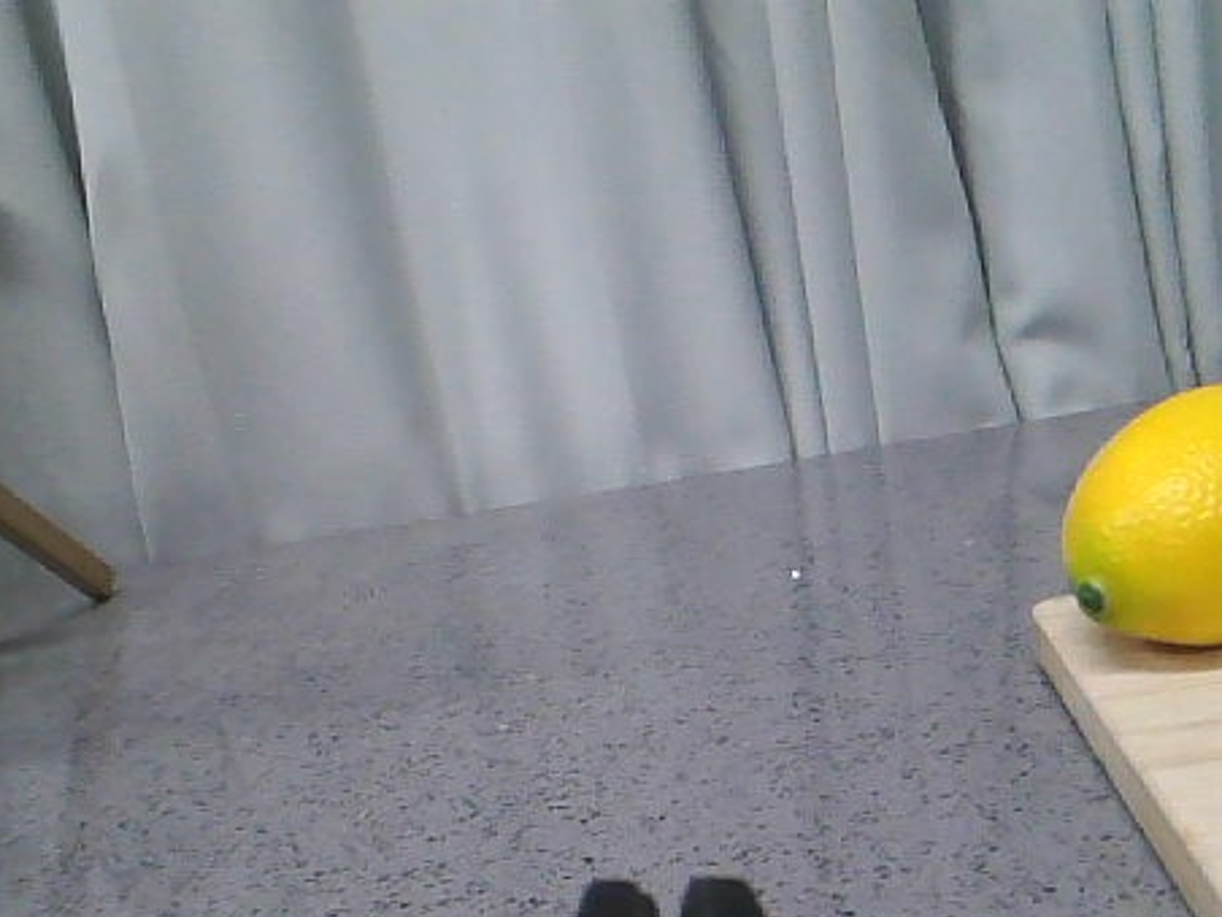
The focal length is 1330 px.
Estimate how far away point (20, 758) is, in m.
0.499
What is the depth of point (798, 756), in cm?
38.7
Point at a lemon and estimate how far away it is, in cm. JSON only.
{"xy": [1217, 512], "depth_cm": 33.4}
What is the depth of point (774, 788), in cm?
37.0
